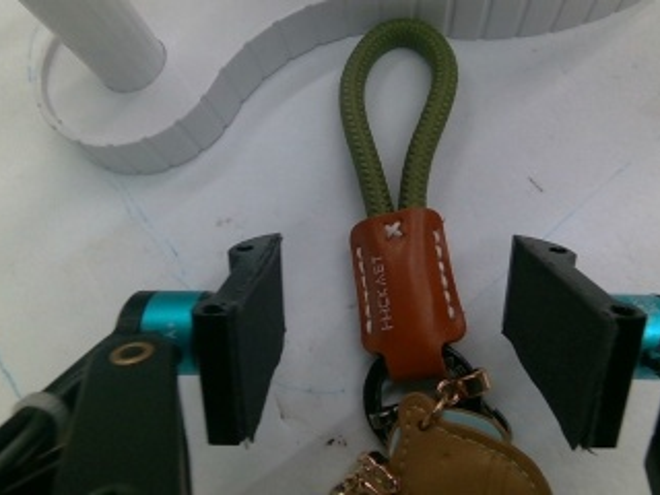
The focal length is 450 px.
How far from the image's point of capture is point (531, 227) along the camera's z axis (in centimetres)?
11.6

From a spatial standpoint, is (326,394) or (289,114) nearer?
(326,394)

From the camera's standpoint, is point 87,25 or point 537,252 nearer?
point 537,252

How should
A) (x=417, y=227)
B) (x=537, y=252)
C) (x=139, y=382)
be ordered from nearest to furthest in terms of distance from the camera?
(x=139, y=382), (x=537, y=252), (x=417, y=227)

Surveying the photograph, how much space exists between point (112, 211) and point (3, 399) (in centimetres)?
5.8

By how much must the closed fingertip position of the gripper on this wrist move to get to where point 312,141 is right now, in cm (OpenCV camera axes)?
(-2.1, -3.9, 1.9)

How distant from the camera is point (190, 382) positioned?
103mm

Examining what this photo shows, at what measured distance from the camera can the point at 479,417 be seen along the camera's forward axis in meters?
0.091

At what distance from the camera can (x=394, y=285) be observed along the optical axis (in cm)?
10.4

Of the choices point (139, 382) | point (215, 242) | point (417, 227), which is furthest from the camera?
point (215, 242)

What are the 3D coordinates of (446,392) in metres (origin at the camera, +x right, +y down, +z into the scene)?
(0.026, 0.032, 0.097)

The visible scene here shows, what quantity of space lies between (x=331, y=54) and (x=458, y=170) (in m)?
0.055

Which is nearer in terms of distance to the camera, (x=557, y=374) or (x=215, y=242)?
(x=557, y=374)

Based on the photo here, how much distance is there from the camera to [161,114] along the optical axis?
0.126m

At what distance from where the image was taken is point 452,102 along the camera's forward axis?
0.124 m

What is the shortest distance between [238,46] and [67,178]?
0.220 ft

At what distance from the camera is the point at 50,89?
0.445ft

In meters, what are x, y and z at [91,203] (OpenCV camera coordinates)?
(-0.071, -0.013, 0.138)

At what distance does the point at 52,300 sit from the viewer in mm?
131

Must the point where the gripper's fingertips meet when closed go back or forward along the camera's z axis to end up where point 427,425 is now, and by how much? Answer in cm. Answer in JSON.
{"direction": "back", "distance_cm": 1.9}

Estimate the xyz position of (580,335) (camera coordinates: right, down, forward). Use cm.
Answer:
(3.9, 1.4, 6.7)

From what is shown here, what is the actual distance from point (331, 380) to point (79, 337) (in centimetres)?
7.1

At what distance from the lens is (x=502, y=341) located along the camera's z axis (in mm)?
109

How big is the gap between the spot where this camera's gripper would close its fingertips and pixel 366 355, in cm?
2.1

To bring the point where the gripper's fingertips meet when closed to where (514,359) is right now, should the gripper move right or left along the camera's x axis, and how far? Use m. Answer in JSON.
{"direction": "right", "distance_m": 0.030}

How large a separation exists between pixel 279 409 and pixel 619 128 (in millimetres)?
118
